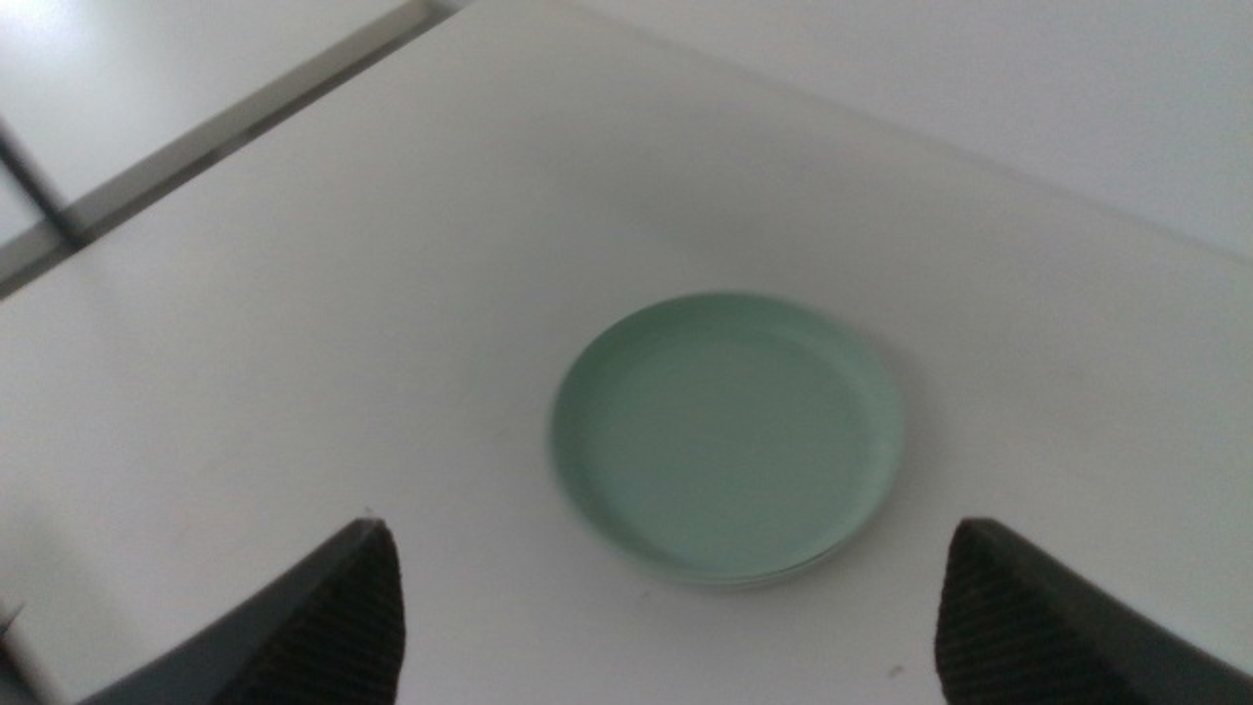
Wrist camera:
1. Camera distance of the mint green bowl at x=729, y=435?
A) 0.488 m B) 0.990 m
A) 0.488 m
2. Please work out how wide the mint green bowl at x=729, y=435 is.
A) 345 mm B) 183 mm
B) 183 mm
